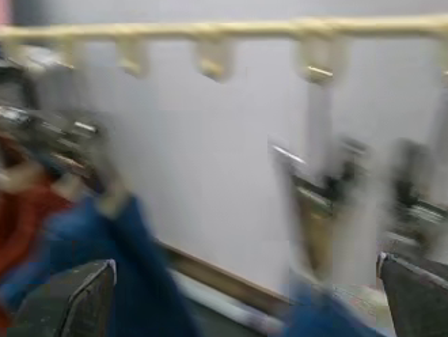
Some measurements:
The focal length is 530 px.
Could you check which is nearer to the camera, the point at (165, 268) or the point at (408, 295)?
The point at (408, 295).

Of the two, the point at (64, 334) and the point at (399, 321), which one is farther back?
The point at (399, 321).

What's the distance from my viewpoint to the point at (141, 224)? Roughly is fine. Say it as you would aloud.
Twenty-four centimetres.

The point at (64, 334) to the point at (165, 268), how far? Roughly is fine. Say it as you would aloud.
Eighteen centimetres.

